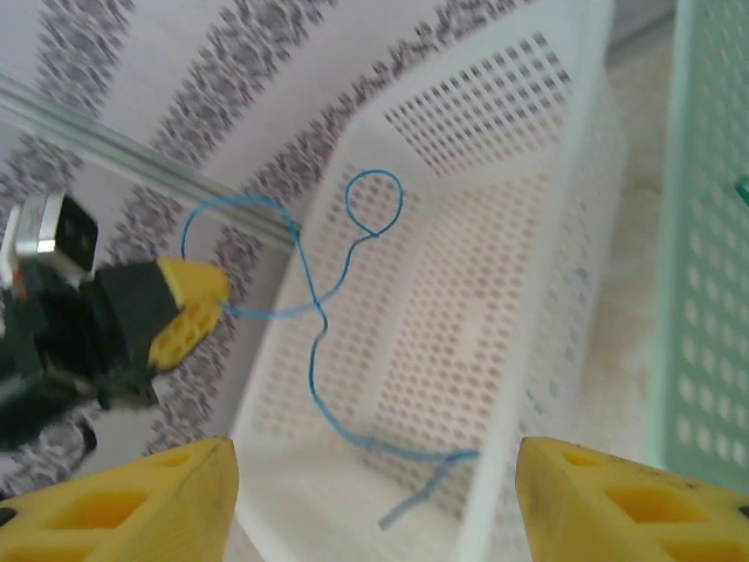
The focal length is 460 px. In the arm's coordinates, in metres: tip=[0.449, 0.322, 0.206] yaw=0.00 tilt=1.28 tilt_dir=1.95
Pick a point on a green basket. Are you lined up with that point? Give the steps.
Green basket: at (702, 234)
Spot straight below the gripper: (739, 546)
Error right in the picture ≈ 0.053 m (as if seen from straight overhead; perspective puts the point's pixel left of the landing spot)
Error up in the picture ≈ 0.099 m
Picture right, in the arm's axes = (cos(yaw), sin(yaw)) = (cos(0.00), sin(0.00)) = (1.000, 0.000)
Picture up, in the arm's axes = (-sin(yaw), cos(yaw)) = (0.000, 1.000)
Move = error right * picture right + error up * picture up = 0.053 * (1.000, 0.000) + 0.099 * (0.000, 1.000) = (0.053, 0.099) m
Goal = tip + move = (0.449, 0.322) + (0.053, 0.099) = (0.502, 0.421) m
Distance to move = sqrt(0.053^2 + 0.099^2) = 0.112 m
Lined up (within 0.02 m)? 0.112 >= 0.02, so no
